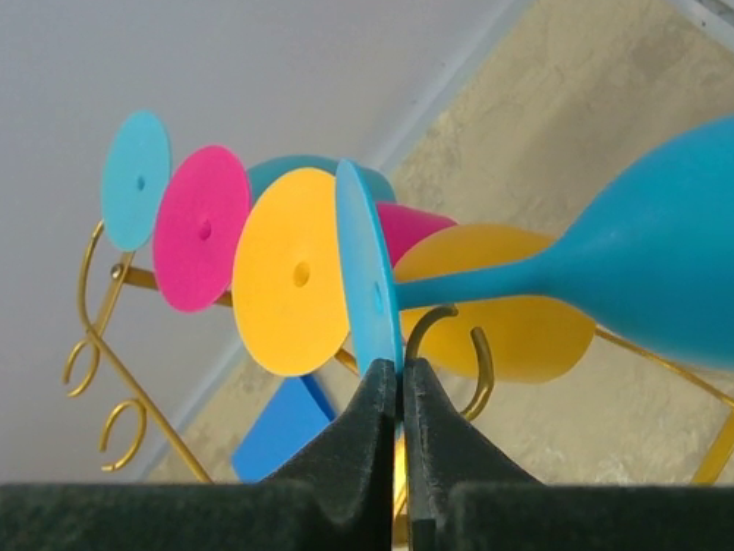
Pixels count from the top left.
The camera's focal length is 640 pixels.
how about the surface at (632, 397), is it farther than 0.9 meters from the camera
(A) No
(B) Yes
A

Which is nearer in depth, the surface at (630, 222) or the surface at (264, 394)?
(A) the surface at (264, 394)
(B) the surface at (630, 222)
B

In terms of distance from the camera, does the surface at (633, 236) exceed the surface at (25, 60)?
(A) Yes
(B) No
B

